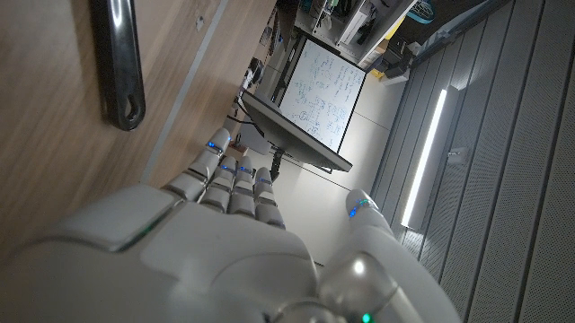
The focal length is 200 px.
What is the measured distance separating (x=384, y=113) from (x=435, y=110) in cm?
65.7

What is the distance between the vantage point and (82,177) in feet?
0.53

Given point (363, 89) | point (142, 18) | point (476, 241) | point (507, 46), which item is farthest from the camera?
point (363, 89)

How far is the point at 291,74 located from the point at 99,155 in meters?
1.96

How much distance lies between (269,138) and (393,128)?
207.0 cm

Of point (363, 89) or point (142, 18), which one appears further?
point (363, 89)

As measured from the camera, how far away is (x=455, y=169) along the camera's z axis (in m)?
1.51

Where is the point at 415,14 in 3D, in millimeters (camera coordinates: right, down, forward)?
(968, -1029, 1461)

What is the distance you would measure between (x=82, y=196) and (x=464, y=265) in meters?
1.80

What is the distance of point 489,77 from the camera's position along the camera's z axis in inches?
57.59

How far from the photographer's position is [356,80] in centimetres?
204.3

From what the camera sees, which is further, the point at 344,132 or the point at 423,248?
the point at 344,132

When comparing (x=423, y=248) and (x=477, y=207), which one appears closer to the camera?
(x=477, y=207)

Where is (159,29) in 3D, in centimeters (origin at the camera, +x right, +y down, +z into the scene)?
(-11.1, -11.3, 17.8)

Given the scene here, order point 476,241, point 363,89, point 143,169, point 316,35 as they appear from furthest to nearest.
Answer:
point 363,89
point 316,35
point 476,241
point 143,169

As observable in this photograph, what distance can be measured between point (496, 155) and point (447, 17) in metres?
1.00

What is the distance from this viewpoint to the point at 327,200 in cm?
228.5

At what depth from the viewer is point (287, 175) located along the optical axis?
2.23m

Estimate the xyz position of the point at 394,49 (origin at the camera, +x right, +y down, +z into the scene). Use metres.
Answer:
(1.002, -0.972, 1.795)

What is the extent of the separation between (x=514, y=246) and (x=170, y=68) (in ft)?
5.57

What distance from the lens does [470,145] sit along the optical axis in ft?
4.75

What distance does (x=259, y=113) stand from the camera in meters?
0.58

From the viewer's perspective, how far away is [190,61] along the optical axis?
24.8 cm
